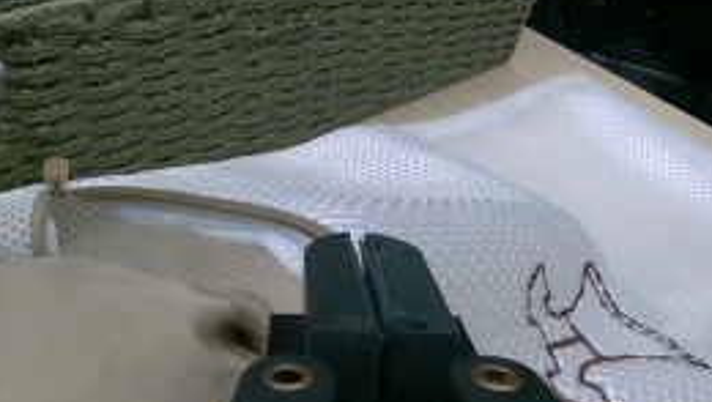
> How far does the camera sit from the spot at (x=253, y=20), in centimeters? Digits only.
28.8
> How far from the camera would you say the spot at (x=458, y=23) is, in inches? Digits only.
15.8
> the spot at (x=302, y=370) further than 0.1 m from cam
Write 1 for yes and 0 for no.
0
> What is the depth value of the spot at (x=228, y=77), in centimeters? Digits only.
30.0
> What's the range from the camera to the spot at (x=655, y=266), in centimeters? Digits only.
31.9
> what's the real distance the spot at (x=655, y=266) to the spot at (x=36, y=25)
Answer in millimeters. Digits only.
309
